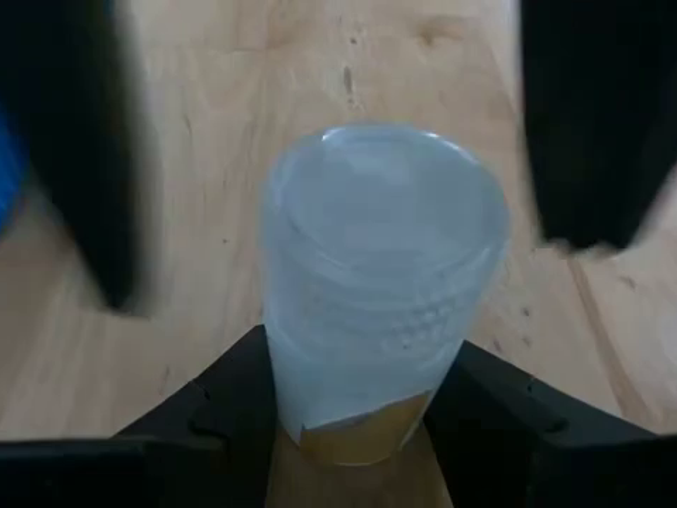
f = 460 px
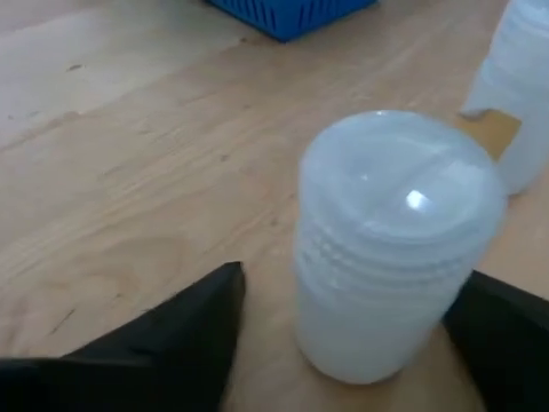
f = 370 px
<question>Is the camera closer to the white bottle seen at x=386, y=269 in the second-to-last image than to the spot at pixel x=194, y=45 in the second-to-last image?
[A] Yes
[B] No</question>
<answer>[A]</answer>
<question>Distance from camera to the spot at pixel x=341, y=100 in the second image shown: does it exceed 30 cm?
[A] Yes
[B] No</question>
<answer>[B]</answer>
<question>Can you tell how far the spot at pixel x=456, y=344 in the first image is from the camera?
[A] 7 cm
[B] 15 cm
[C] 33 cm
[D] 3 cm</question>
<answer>[A]</answer>
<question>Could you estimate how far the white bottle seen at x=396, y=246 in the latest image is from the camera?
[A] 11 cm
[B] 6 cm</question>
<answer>[B]</answer>
